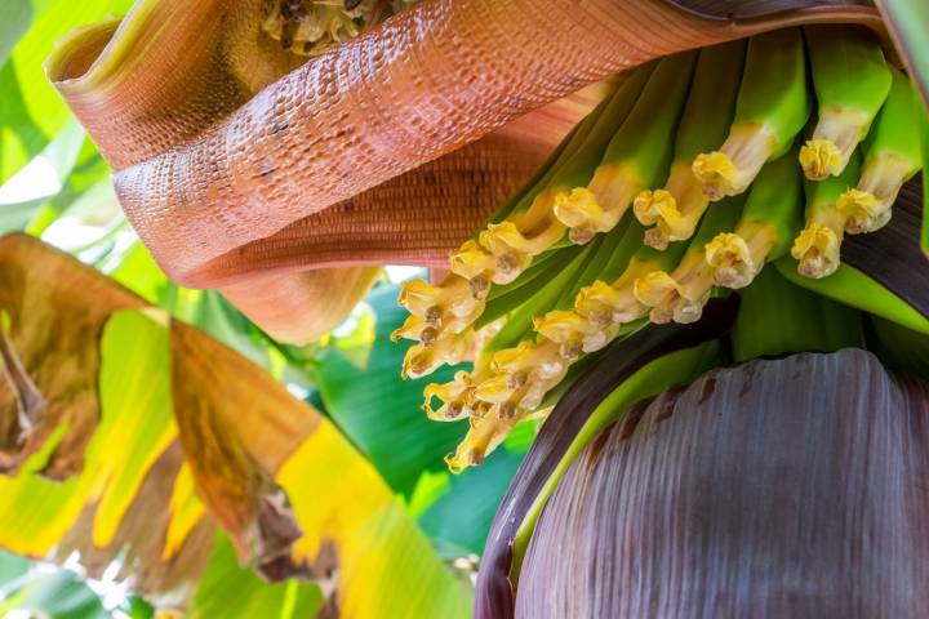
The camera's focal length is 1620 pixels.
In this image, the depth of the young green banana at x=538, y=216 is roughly 26.9 in.
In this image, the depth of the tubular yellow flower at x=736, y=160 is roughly 24.7 in.
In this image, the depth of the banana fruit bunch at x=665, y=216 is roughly 24.7 in.
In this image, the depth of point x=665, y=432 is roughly 23.9 in.
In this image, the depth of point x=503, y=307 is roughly 29.8 in.
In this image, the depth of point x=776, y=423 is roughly 23.0 in.
